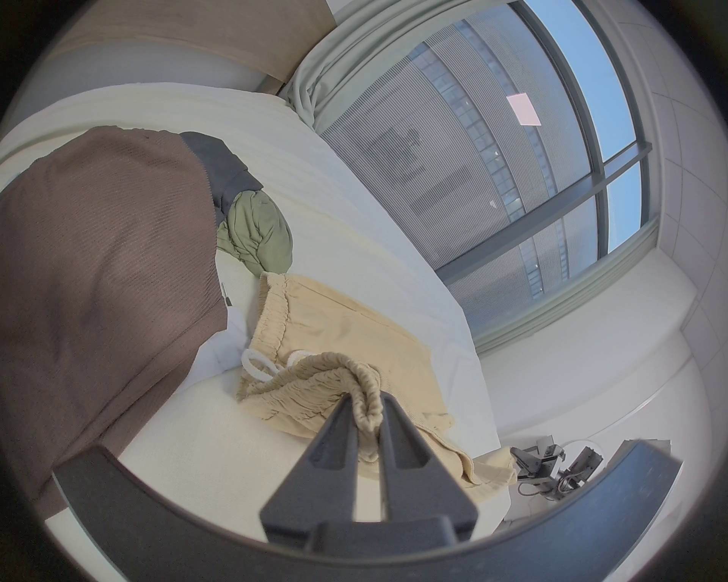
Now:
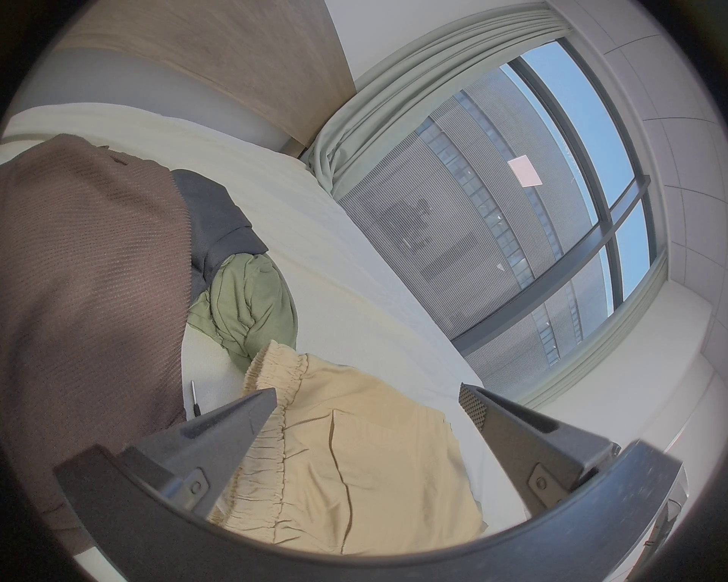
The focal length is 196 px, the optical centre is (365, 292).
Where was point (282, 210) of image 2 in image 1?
[269, 151]
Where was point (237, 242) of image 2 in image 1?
[241, 182]
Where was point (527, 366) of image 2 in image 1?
[507, 299]
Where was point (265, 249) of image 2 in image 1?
[261, 186]
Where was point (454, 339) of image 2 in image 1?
[439, 269]
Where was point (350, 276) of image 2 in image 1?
[335, 206]
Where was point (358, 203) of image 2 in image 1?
[342, 134]
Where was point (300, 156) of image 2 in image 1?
[279, 92]
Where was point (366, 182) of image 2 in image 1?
[349, 113]
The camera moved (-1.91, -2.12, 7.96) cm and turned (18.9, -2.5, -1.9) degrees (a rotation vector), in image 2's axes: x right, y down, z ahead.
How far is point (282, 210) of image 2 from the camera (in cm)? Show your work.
In image 1: (269, 151)
Lens distortion: too large to triangulate
Estimated depth ~ 39.4 cm
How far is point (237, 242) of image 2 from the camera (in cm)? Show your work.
In image 1: (241, 182)
Lens distortion: too large to triangulate
Estimated depth ~ 17.6 cm
